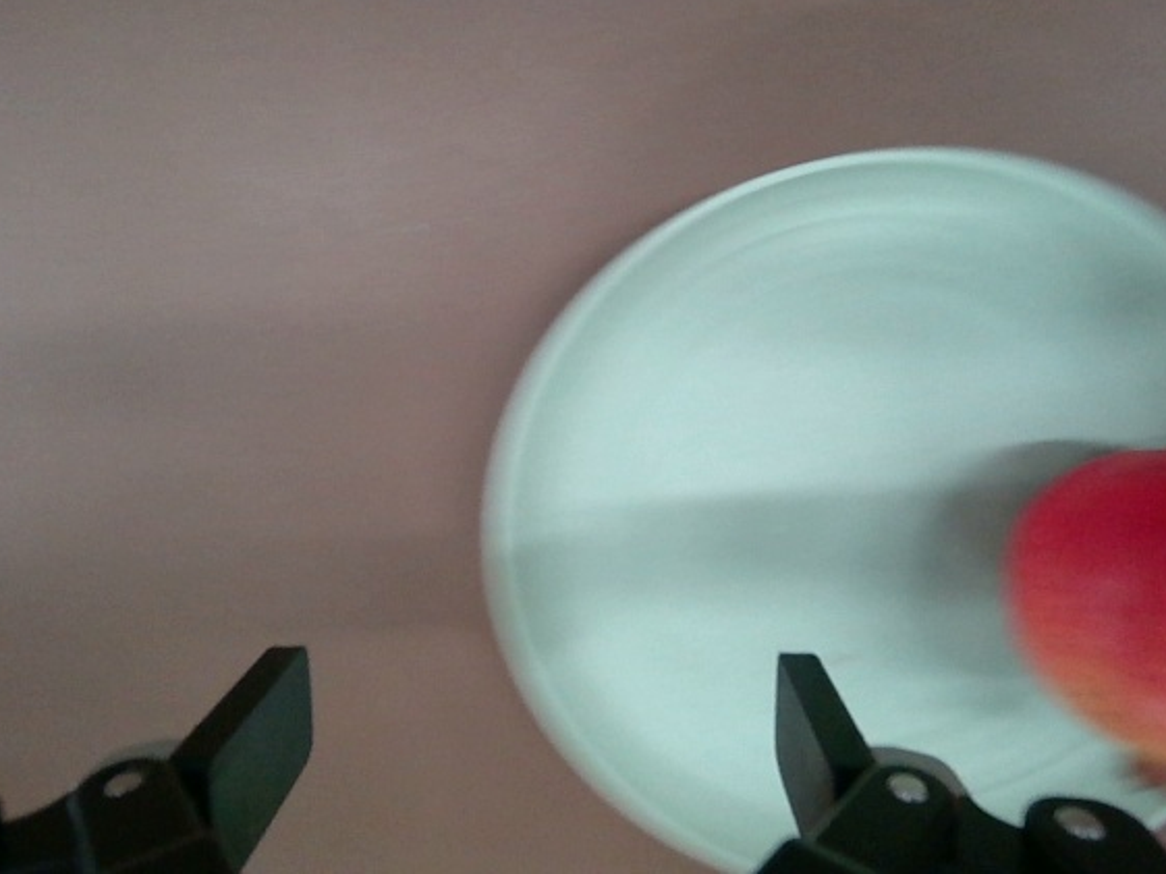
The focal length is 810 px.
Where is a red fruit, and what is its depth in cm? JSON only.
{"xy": [1148, 596], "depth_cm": 18.4}
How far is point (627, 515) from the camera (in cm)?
25.3
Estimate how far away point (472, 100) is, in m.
0.24
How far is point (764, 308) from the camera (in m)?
0.23
